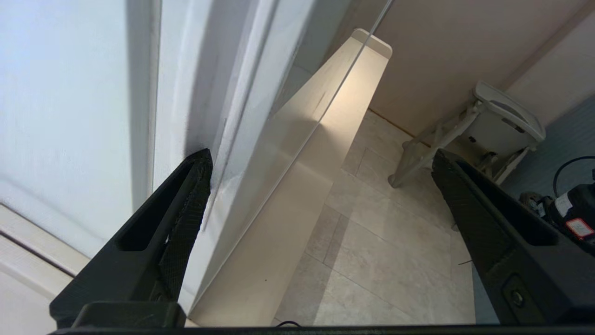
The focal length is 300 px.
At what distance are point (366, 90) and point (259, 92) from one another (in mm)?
637

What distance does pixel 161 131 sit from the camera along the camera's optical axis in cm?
11.9

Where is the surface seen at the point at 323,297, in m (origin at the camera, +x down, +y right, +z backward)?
(0.549, 0.115, -1.323)

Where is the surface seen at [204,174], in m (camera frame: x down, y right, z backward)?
(0.001, -0.037, -0.118)

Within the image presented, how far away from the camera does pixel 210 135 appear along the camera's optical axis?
119 mm

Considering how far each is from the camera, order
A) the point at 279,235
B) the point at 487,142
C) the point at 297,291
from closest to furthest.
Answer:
the point at 279,235 < the point at 297,291 < the point at 487,142

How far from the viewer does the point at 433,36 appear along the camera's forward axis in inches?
72.79

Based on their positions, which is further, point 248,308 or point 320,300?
point 320,300

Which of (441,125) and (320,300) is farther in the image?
(441,125)

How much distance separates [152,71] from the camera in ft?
0.34

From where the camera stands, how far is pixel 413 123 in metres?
2.23

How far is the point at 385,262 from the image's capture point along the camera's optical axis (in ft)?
5.18

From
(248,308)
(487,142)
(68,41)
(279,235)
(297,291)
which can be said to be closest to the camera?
(68,41)

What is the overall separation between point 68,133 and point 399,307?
1589 mm

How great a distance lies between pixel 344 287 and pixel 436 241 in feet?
2.56

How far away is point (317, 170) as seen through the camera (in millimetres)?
470

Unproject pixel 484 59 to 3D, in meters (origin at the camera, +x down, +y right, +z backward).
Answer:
(-0.677, 1.121, -1.790)

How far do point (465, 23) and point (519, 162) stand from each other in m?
0.88

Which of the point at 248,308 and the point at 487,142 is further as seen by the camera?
the point at 487,142

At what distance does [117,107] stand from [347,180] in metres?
1.76

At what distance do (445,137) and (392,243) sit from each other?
27.32 inches

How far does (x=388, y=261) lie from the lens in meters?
1.59

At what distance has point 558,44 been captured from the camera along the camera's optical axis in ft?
5.11
